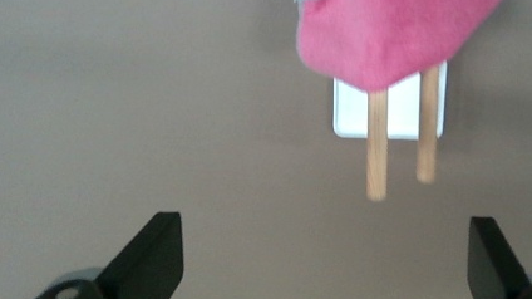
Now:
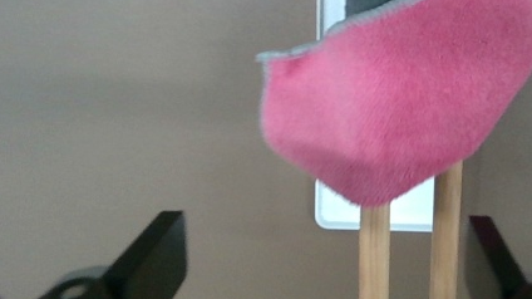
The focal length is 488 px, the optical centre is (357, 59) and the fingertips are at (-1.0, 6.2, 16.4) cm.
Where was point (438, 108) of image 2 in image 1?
[421, 27]
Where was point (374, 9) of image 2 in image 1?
out of view
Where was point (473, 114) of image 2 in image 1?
[445, 33]
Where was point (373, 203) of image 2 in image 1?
[377, 89]
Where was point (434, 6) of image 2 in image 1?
out of view
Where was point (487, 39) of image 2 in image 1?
out of view
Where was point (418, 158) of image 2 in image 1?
[407, 59]
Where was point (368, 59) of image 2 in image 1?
out of view
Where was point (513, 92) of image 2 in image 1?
[475, 21]
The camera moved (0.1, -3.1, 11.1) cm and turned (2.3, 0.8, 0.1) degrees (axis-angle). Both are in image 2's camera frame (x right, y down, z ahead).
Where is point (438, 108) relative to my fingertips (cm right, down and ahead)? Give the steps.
Same point in image 1: (421, 27)
Lens distortion: small
Without the rotation = (421, 27) rotated by (-2.3, -0.8, -0.1) degrees = (414, 47)
Disparity in y = 47 - 108 = -61 px
Pixels from centre = 47 - 59 = -12 px
Depth = (focal length × move down - pixels from centre × move ahead) / disparity = (488 × (-3.1) - (-12) × 11.1) / (-61) = (-1512.8 - (-133.2)) / (-61) = -1379.6 / (-61) = 22.6 cm
Right of the camera = (x - centre x) × depth / focal length = (438 - 357) × 22.6 / 488 = 3.8 cm
Down from the camera = (y - centre y) × depth / focal length = (108 - 59) × 22.6 / 488 = 2.3 cm
Offset = (right, down, depth) - fingertips = (3.8, 2.3, 22.6) - (-1.0, 6.2, 16.4) = (4.8, -3.9, 6.2) cm
Between the fingers? no
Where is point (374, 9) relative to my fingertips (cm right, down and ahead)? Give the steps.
Same point in image 1: out of view, so can't triangulate
Depth by eye ≈ 21.5 cm
Right of the camera = (x - centre x) × depth / focal length = (374 - 357) × 21.5 / 488 = 0.7 cm
Down from the camera = (y - centre y) × depth / focal length = (9 - 59) × 21.5 / 488 = -2.2 cm
Offset = (right, down, depth) - fingertips = (0.7, -2.2, 21.5) - (-1.0, 6.2, 16.4) = (1.7, -8.4, 5.1) cm
Between the fingers? no
